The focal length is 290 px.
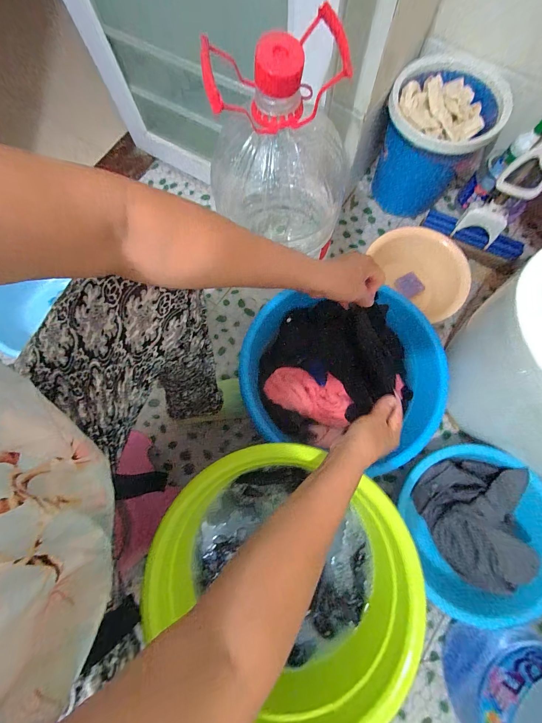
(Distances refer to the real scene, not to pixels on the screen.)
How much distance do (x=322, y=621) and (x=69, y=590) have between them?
1.369 feet

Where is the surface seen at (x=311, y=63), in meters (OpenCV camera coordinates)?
(0.061, -0.443, 0.428)

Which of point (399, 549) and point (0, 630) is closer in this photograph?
point (0, 630)

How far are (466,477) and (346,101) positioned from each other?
88.5 centimetres

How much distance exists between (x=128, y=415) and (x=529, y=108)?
120.5 centimetres

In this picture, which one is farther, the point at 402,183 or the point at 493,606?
the point at 402,183

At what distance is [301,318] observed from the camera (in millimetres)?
693

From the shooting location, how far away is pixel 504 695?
47.4 centimetres

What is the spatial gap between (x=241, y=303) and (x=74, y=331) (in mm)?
551

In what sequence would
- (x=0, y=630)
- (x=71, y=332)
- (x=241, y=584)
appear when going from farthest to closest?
(x=71, y=332) → (x=241, y=584) → (x=0, y=630)

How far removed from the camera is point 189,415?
25.88 inches

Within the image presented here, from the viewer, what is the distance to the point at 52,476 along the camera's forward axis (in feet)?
0.879

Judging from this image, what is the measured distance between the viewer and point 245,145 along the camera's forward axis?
1.453ft

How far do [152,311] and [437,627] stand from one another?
894 mm

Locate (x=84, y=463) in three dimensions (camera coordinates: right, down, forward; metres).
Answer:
(-0.183, 0.101, 0.283)

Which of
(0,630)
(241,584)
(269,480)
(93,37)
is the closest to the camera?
(0,630)

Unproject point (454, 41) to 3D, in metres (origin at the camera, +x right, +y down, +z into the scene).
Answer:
(0.466, -0.811, 0.730)

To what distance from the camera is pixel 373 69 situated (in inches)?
22.65

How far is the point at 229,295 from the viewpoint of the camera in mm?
846

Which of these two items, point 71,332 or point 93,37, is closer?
point 71,332

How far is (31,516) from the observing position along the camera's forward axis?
0.234 metres

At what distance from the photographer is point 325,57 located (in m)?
0.422

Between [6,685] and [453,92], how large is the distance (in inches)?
46.52
